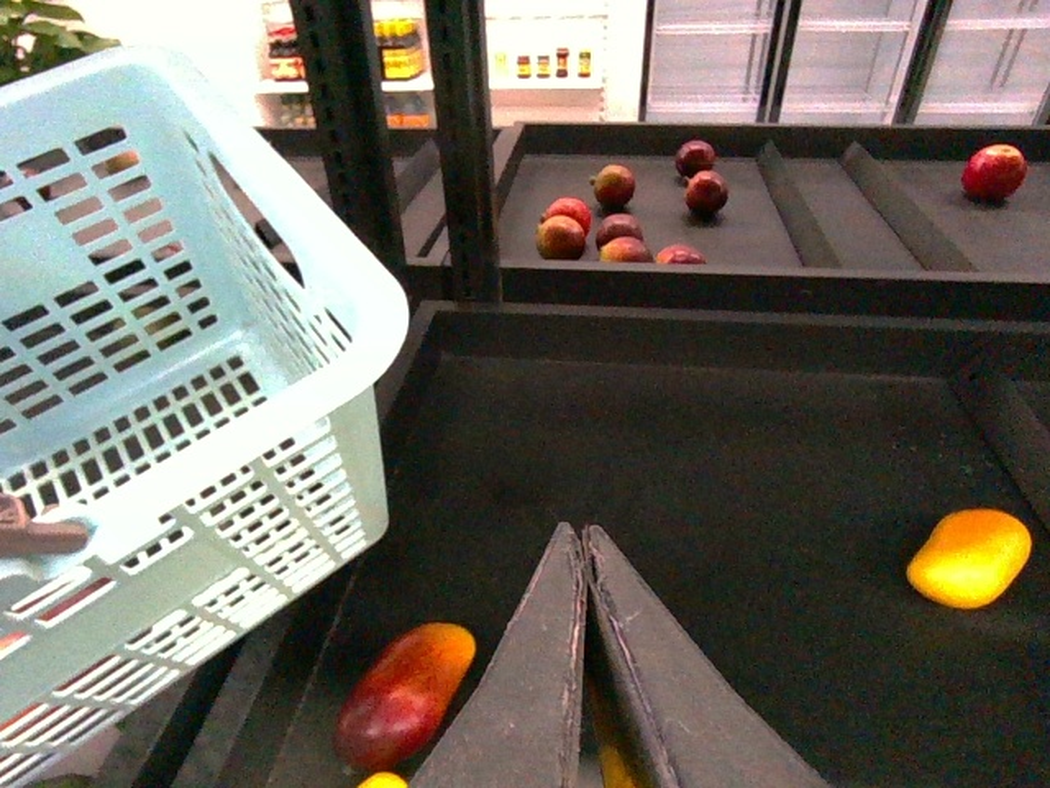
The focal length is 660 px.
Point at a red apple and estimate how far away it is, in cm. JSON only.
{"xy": [996, 171], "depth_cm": 117.0}
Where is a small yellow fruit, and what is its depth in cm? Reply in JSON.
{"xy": [978, 549], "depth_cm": 54.4}
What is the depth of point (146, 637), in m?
0.279
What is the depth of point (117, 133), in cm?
36.8
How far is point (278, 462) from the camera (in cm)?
23.5
